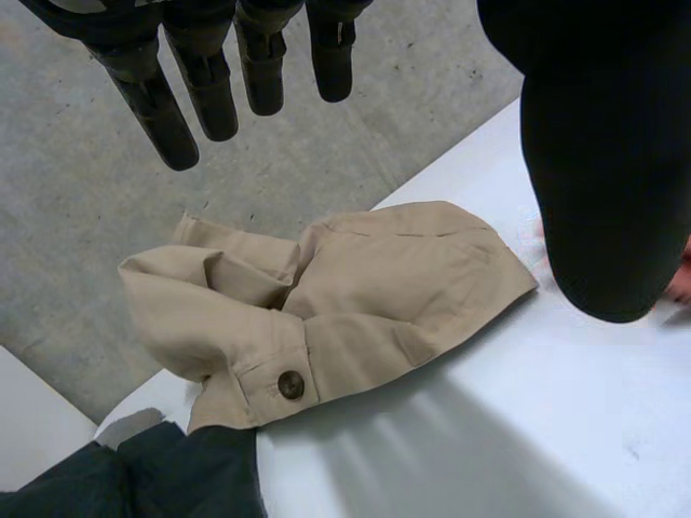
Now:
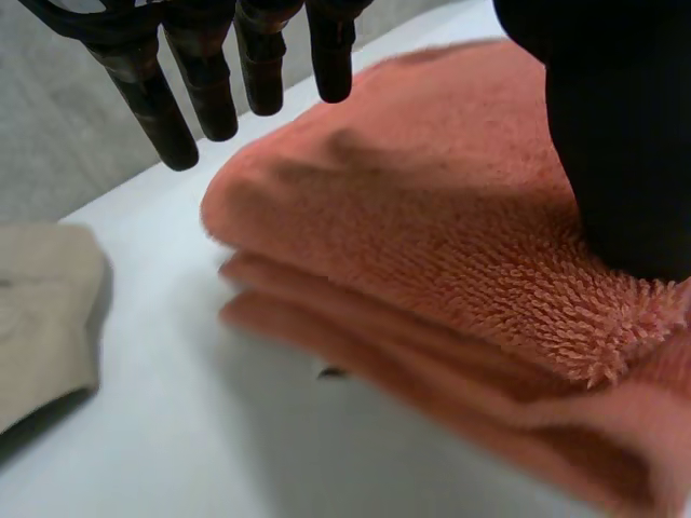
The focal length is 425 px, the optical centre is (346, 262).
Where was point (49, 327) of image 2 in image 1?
[497, 252]
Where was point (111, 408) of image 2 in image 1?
[559, 300]
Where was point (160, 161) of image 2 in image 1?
[432, 161]
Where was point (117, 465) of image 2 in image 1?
[595, 324]
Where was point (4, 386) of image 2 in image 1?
[485, 286]
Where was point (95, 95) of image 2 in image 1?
[389, 114]
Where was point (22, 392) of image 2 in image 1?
[500, 288]
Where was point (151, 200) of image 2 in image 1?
[460, 186]
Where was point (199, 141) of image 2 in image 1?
[464, 141]
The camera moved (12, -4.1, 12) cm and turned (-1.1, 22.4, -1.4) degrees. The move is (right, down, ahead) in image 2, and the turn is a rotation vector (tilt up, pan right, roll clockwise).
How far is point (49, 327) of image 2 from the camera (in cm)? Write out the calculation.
In image 1: (497, 252)
Lens distortion: small
Corrected for the turn = (497, 252) rotated by (1.1, -22.4, 1.4) degrees = (325, 246)
Shift in x = 325 − 49 = 276 px
Pixels from centre = 325 − 346 = -21 px
Depth = (focal length × move right − pixels from centre × move ahead) / shift = (425 × 12 − (-21) × 12) / 276 = (5100 − (-252)) / 276 = 5352 / 276 = 19.4 cm
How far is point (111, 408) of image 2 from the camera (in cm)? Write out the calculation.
In image 1: (559, 300)
Lens distortion: small
Corrected for the turn = (559, 300) rotated by (1.1, -22.4, 1.4) degrees = (376, 291)
Shift in x = 376 − 111 = 265 px
Pixels from centre = 376 − 346 = 30 px
Depth = (focal length × move right − pixels from centre × move ahead) / shift = (425 × 12 − 30 × 12) / 265 = (5100 − 360) / 265 = 4740 / 265 = 17.9 cm
